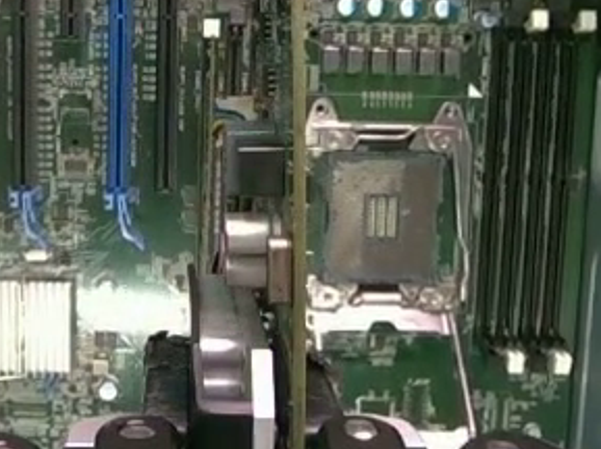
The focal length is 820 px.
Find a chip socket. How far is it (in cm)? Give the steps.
Pixel: (381, 196)
Opposite edges: (380, 283), (386, 154)
Apparent span = √((386 - 380)² + (283 - 154)²) = 129 px
Physical span ≈ 5.7 cm
Depth = focal length × physical span / apparent span = 820 × 5.7 / 129 = 36.2 cm
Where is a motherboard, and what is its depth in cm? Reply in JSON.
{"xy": [61, 69], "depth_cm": 35.3}
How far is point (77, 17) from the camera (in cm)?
34.8
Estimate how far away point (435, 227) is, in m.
0.359
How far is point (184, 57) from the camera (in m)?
0.352
